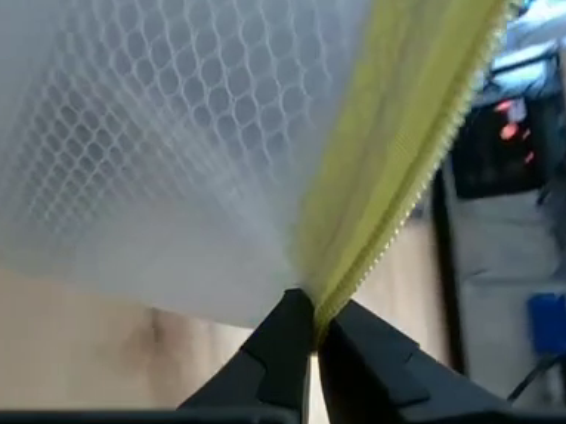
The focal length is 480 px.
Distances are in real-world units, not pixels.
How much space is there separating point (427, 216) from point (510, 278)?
2774mm

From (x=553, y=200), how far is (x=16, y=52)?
2.871 metres

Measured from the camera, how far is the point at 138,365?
0.801ft

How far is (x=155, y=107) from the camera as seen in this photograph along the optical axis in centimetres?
14.2

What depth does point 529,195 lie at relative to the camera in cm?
280.2

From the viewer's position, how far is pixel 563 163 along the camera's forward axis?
96.22 inches

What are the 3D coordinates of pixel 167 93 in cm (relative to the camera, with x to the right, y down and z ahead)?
(-3.4, -3.4, 14.0)

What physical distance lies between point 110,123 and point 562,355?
3.820 m

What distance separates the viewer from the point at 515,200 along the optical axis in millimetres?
2865

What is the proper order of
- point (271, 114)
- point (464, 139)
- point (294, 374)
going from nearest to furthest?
point (294, 374) → point (271, 114) → point (464, 139)

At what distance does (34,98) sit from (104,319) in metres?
0.122

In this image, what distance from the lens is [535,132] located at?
248.6cm

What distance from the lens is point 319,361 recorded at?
0.304 feet

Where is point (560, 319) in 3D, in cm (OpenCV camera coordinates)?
(188.3, 73.5, 323.4)

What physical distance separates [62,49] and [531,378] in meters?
3.991

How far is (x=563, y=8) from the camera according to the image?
2.919m

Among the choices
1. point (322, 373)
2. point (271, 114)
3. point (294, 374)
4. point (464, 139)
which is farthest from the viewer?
point (464, 139)

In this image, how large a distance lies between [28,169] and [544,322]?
12.301ft

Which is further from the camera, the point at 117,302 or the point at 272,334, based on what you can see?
the point at 117,302

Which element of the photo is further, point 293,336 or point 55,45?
point 55,45

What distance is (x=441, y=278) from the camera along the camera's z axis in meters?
0.567

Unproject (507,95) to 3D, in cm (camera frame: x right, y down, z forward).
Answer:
(120.5, -62.6, 260.3)

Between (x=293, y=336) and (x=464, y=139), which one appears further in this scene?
(x=464, y=139)
